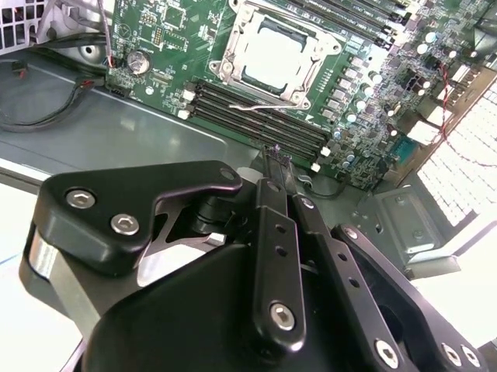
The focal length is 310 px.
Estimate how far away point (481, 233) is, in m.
0.198
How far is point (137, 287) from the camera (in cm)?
7.3
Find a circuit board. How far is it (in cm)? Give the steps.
Pixel: (300, 77)
Opposite edges: (122, 94), (432, 94)
Size in the image = 432 - 122 = 310 px
Actual size ~ 29.3 cm
Distance from the camera = focal length * actual size / size in the image = 310 * 29.3 / 310 = 29.3 cm
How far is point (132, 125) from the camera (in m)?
0.280
